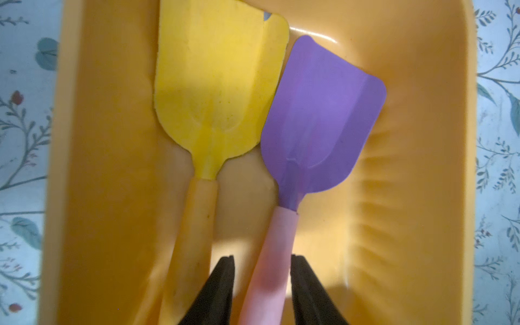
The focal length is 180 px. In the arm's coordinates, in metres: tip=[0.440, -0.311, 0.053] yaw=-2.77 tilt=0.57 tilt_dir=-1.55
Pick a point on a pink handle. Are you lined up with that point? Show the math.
Pink handle: at (262, 308)
Spot straight below the gripper: (249, 243)
Error right in the image ≈ 0.005 m
Error up in the image ≈ -0.029 m
Image right, in the arm's axes = (cos(yaw), sin(yaw)) = (cos(-2.77), sin(-2.77)) = (-0.932, -0.363)
Image up, in the arm's axes = (-sin(yaw), cos(yaw)) = (0.363, -0.932)
Move = error right * image right + error up * image up = 0.005 * (-0.932, -0.363) + (-0.029) * (0.363, -0.932) = (-0.015, 0.025) m
Target = tip + move = (0.440, -0.311) + (-0.015, 0.025) = (0.425, -0.286) m
Length of the move = sqrt((-0.015)^2 + 0.025^2) = 0.029 m
Lined up (within 0.02 m)? 0.029 >= 0.02, so no
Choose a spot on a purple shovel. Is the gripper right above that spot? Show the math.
Purple shovel: at (329, 98)
Spot straight below the gripper: (249, 243)
Error right in the image ≈ 0.051 m
Error up in the image ≈ 0.091 m
Image right, in the arm's axes = (cos(yaw), sin(yaw)) = (cos(-2.77), sin(-2.77)) = (-0.932, -0.363)
Image up, in the arm's axes = (-sin(yaw), cos(yaw)) = (0.363, -0.932)
Move = error right * image right + error up * image up = 0.051 * (-0.932, -0.363) + 0.091 * (0.363, -0.932) = (-0.014, -0.103) m
Target = tip + move = (0.440, -0.311) + (-0.014, -0.103) = (0.426, -0.414) m
Length of the move = sqrt((-0.014)^2 + (-0.103)^2) = 0.104 m
Lined up (within 0.02 m)? 0.104 >= 0.02, so no
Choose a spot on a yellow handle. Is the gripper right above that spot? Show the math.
Yellow handle: at (188, 272)
Spot straight below the gripper: (249, 243)
Error right in the image ≈ -0.036 m
Error up in the image ≈ -0.004 m
Image right, in the arm's axes = (cos(yaw), sin(yaw)) = (cos(-2.77), sin(-2.77)) = (-0.932, -0.363)
Image up, in the arm's axes = (-sin(yaw), cos(yaw)) = (0.363, -0.932)
Move = error right * image right + error up * image up = -0.036 * (-0.932, -0.363) + (-0.004) * (0.363, -0.932) = (0.032, 0.017) m
Target = tip + move = (0.440, -0.311) + (0.032, 0.017) = (0.472, -0.294) m
Length of the move = sqrt(0.032^2 + 0.017^2) = 0.036 m
Lined up (within 0.02 m)? 0.036 >= 0.02, so no
